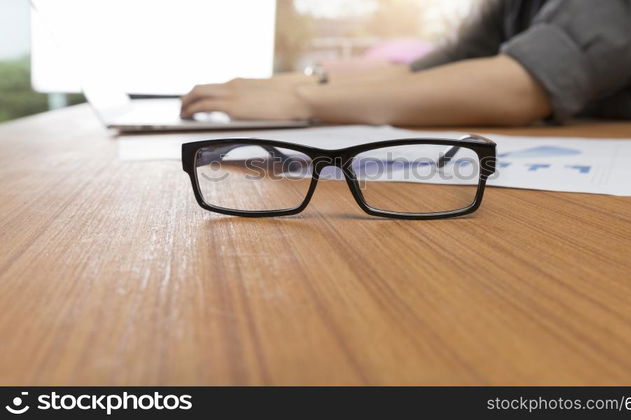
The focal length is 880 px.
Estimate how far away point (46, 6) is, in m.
0.564
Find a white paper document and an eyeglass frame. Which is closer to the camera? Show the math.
White paper document: pixel (511, 157), depth ≈ 48.1 cm
Eyeglass frame: pixel (350, 176), depth ≈ 37.5 cm
Depths: 37.5 < 48.1
Closer: eyeglass frame
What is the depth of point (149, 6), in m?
0.691
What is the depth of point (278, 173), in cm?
44.2
